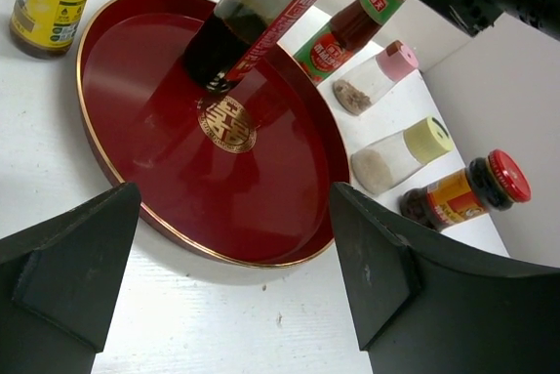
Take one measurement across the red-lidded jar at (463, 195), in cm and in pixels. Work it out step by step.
Physical span ≈ 5.5 cm
Opposite edges: (453, 173), (473, 216)
Span in the image = √((473 - 453)² + (216 - 173)²) = 47 px
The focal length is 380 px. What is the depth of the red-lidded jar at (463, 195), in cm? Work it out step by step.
Distance = focal length × physical span / span in the image = 380 × 5.5 / 47 = 44.5 cm
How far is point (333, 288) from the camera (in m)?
0.36
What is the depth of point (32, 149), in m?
0.25
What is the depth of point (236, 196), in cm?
34.0
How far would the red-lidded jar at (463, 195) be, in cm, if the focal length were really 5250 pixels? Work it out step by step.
Distance = focal length × physical span / span in the image = 5250 × 5.5 / 47 = 614.4 cm
